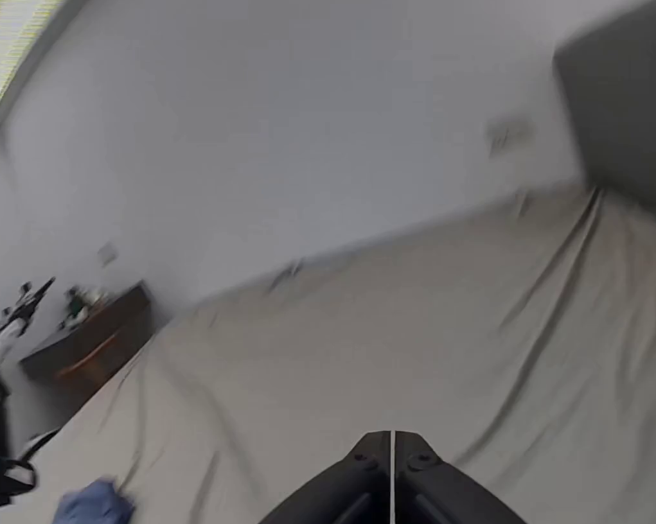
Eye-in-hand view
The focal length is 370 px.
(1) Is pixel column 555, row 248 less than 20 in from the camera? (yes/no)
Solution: No
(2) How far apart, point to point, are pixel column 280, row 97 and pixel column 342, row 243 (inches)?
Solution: 26.9 in
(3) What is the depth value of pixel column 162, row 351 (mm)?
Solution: 1399 mm
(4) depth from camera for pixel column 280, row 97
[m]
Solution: 1.437 m
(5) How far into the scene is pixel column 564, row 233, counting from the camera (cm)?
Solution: 82.8 cm
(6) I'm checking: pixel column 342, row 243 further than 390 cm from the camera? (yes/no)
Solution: No
